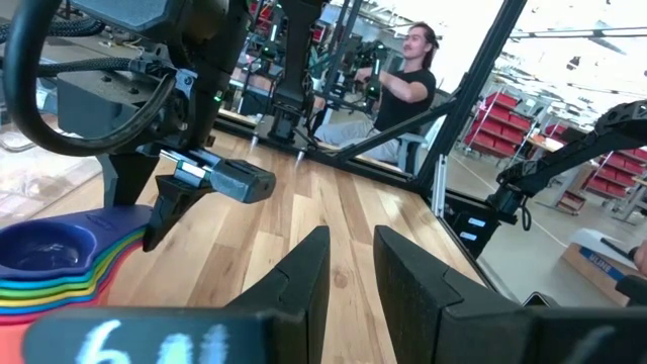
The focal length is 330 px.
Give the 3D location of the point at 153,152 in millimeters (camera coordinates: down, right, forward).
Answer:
(-25, -130, 245)

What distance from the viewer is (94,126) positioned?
18.1cm

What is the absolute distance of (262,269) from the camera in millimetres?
363

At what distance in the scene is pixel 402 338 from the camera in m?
0.080

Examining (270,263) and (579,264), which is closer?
(270,263)

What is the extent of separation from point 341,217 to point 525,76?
15.285ft

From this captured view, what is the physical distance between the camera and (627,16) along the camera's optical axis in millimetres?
3678

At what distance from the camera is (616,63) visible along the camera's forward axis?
3835 mm

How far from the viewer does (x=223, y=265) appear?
34.7 cm

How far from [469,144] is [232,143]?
4.401 metres

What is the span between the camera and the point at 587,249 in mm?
3310

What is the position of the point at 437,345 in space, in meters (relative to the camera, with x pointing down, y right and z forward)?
(0.030, 0.021, 0.061)

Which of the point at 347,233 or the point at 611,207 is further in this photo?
the point at 611,207

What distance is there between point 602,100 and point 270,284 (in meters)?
5.280

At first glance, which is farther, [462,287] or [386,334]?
[386,334]

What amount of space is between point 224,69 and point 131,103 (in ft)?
0.276

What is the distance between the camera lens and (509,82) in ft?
13.895
